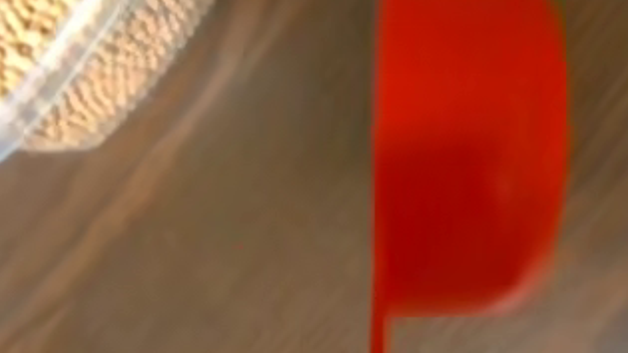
camera to point (102,64) distance pls
No need to be exact. Tell me briefly.
From the viewpoint of this photo, point (102,64) is 11 inches away.
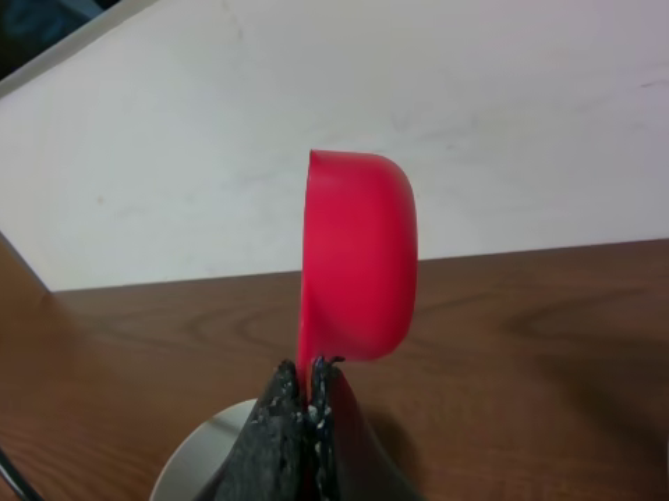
camera to the red scoop at pixel (360,258) distance pls
No need to be exact. Tell me briefly.
From the viewpoint of this photo, the red scoop at pixel (360,258) is 4 inches away.
